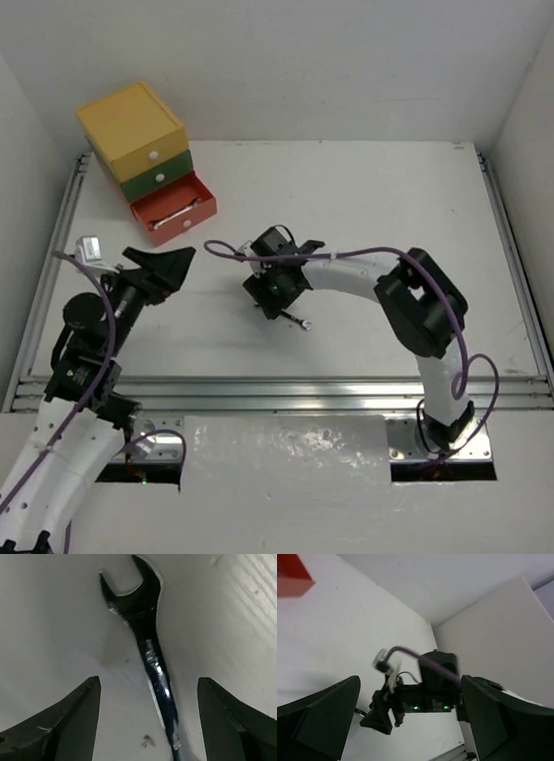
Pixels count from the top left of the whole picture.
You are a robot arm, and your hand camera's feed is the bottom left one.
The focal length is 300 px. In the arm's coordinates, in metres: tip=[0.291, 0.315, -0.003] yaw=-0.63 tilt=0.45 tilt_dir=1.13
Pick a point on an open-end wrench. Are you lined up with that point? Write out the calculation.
Open-end wrench: pixel (151, 657)
Going straight down, the gripper lands at: (150, 673)
Error right in the picture ≈ 0.001 m
Error up in the picture ≈ 0.009 m
Picture right, in the arm's axes = (cos(yaw), sin(yaw)) = (cos(-0.63), sin(-0.63)) = (0.808, -0.589)
Picture up, in the arm's axes = (-sin(yaw), cos(yaw)) = (0.589, 0.808)
Move = error right · picture right + error up · picture up = 0.001 · (0.808, -0.589) + 0.009 · (0.589, 0.808) = (0.006, 0.007) m
Goal = tip + move = (0.291, 0.315) + (0.006, 0.007) = (0.297, 0.322) m
Distance to move = √(0.006² + 0.007²) = 0.009 m
Lined up (within 0.02 m)? 0.009 < 0.02, so yes
